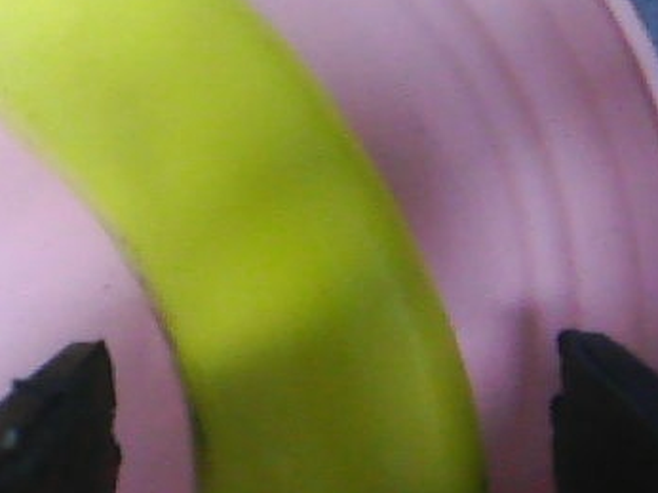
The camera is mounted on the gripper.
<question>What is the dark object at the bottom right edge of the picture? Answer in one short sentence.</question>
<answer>It looks like one of my gripper's fingers.</answer>
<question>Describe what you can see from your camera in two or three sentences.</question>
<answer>A curved yellow-green object that looks like a banana runs from the upper left down to the bottom of the view. It lies over a pink surface with curved ridges near its rim, like a plate or shallow dish. Dark gripper fingers show at the lower left and lower right, and the image is rather blurry.</answer>
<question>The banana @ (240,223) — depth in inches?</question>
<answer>roughly 5.2 inches</answer>
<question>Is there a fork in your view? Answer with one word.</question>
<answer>No</answer>
